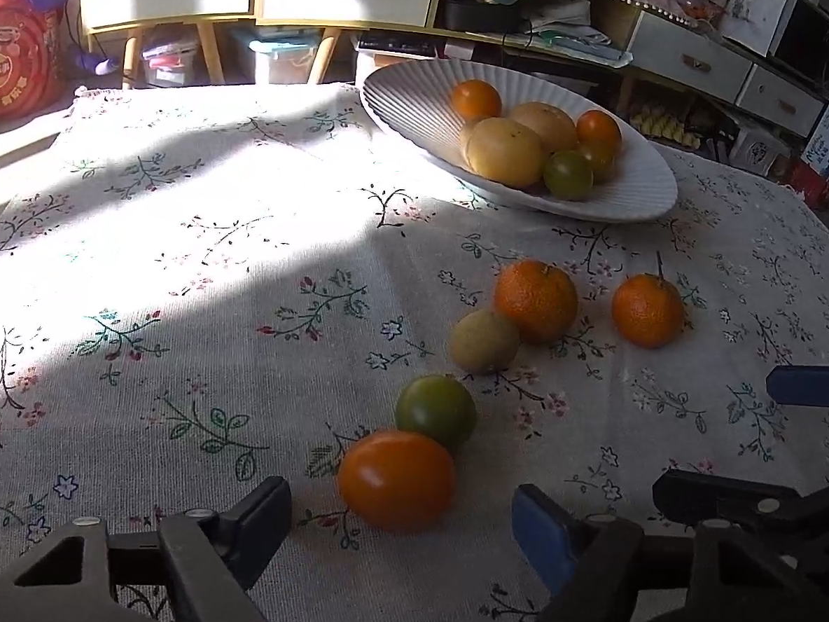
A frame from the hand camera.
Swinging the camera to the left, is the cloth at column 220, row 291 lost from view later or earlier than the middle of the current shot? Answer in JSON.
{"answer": "later"}
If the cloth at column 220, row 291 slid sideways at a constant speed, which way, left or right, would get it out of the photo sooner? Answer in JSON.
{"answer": "left"}
